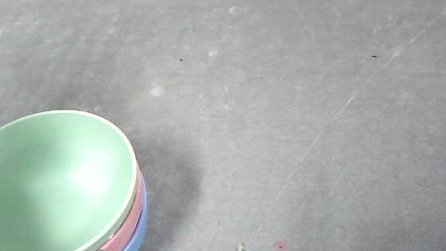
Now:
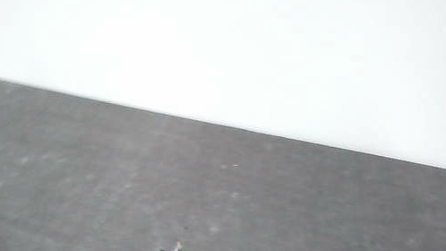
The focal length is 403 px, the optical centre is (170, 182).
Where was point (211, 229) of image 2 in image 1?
[210, 53]
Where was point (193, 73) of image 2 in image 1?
out of view
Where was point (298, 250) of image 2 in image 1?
[310, 51]
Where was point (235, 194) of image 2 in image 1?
[232, 9]
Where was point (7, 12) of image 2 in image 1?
out of view
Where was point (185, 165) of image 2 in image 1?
out of view
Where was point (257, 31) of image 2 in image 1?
out of view
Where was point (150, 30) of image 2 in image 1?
out of view
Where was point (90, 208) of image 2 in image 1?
[76, 64]
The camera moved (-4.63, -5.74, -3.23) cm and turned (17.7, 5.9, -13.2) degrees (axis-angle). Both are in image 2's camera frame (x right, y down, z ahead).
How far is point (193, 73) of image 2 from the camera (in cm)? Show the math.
Match in image 1: out of view, so can't triangulate
Depth ≈ 75.0 cm
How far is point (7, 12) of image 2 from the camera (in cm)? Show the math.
Match in image 1: out of view, so can't triangulate
Depth ≈ 77.6 cm
